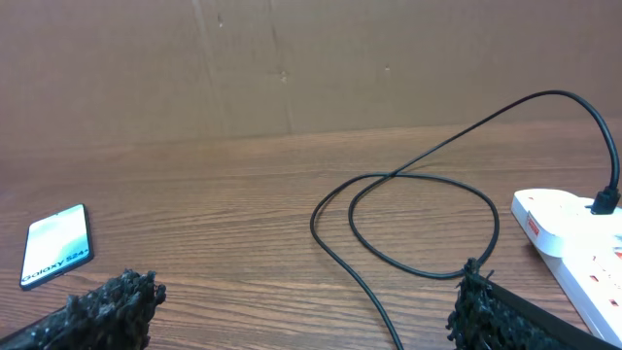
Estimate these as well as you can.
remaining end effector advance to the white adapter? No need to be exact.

About 14cm.

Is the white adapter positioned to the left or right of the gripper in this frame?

Right.

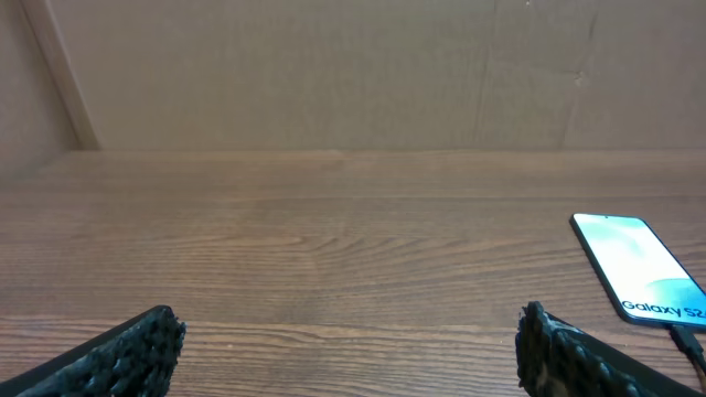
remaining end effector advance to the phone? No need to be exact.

About 17cm.

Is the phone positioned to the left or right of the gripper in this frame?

Right.

